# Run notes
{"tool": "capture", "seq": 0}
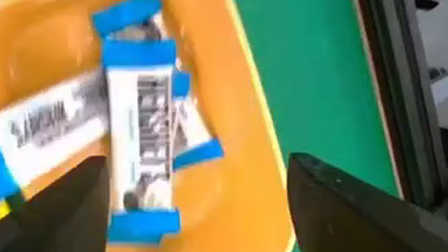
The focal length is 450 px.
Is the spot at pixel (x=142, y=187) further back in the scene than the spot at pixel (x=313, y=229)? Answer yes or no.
Yes
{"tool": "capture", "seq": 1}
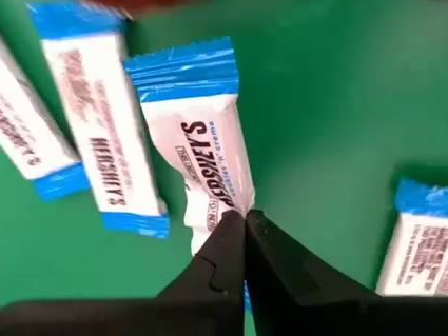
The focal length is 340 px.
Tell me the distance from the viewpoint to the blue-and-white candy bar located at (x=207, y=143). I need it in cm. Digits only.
10
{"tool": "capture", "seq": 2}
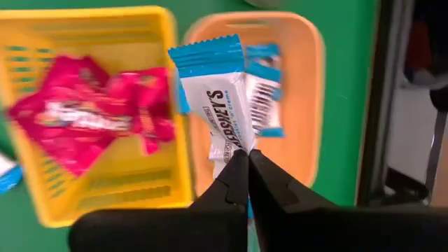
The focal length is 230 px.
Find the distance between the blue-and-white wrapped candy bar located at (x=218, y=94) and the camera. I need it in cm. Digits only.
10
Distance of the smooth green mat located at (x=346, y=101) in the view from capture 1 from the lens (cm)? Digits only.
11
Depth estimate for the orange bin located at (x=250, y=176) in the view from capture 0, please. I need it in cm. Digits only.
23
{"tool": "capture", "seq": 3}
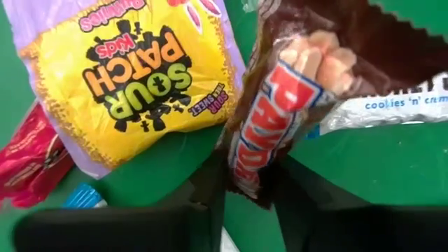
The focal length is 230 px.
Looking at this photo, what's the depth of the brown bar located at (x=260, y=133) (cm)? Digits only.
7
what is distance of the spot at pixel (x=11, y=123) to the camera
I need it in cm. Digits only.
11
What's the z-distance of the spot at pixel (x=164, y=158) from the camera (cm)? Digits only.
11
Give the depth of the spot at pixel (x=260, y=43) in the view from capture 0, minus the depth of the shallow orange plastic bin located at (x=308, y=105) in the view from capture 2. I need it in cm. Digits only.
5
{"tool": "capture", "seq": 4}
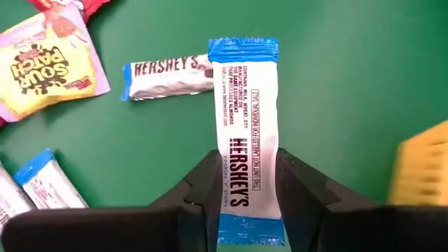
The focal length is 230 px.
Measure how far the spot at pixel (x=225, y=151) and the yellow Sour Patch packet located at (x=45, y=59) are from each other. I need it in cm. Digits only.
17
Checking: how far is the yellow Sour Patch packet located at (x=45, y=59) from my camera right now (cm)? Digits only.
18
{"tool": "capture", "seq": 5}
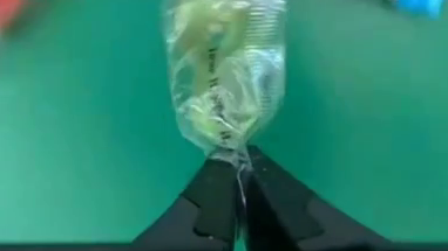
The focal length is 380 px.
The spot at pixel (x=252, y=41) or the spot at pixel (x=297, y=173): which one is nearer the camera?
spot at pixel (x=252, y=41)
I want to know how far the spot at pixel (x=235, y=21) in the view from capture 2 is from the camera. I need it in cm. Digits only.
16
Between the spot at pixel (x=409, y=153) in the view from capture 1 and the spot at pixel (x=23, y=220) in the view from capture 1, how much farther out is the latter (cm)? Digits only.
6
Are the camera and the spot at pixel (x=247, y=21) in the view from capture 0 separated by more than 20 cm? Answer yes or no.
Yes
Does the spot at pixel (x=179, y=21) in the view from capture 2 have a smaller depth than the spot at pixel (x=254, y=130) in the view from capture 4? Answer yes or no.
No
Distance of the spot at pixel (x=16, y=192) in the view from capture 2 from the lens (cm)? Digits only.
22
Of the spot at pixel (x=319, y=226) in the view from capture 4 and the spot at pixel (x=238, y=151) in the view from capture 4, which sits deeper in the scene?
spot at pixel (x=238, y=151) in the view from capture 4
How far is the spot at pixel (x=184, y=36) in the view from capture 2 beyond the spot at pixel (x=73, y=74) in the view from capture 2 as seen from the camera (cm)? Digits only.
5
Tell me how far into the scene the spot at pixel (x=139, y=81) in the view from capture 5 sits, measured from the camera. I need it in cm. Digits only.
12
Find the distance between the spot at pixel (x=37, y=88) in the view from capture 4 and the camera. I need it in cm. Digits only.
17
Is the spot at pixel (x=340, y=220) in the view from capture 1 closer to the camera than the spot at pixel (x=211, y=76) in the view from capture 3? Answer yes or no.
No
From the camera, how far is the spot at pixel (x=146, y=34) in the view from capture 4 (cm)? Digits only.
19
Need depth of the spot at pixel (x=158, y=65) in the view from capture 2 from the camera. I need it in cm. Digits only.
21
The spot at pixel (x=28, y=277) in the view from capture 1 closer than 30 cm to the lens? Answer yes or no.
Yes
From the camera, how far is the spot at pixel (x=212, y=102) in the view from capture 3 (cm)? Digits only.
10
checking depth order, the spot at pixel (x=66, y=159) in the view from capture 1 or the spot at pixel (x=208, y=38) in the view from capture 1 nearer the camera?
spot at pixel (x=208, y=38) in the view from capture 1
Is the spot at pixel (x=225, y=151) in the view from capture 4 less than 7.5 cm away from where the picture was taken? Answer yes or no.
No
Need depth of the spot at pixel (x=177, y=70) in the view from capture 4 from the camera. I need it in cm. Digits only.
17
